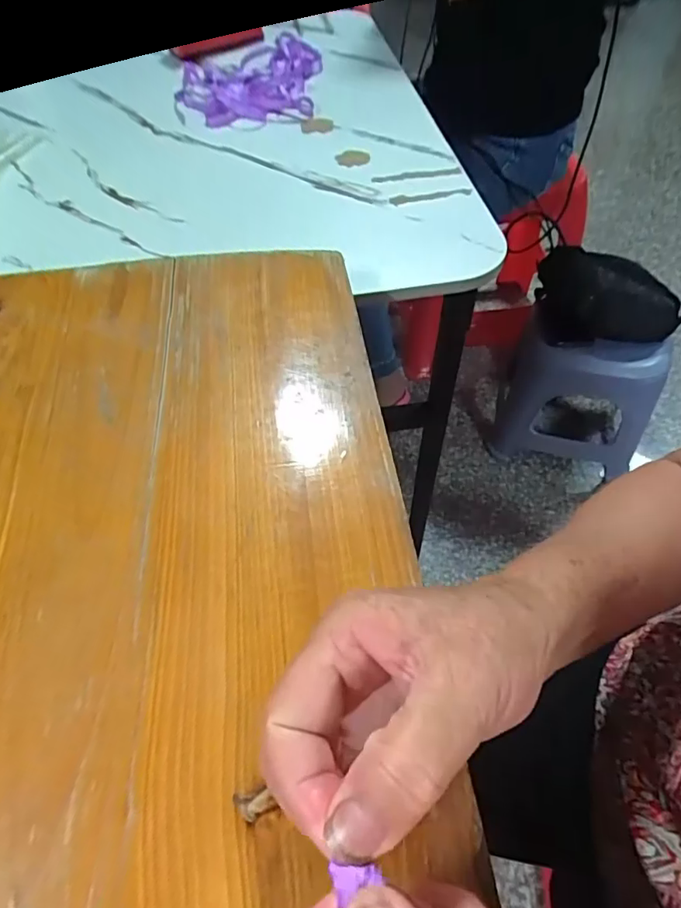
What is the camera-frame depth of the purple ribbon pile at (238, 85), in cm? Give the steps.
Edges: (180, 86), (320, 72)
Physical size parallel to the image plane ≈ 19.9 cm
Size in pixels = sqrt((320 - 180)^2 + (86 - 72)^2) = 141 px
Focal length ≈ 530 px
Distance from the camera = focal length * physical size / size in pixels = 530 * 19.9 / 141 = 74.8 cm
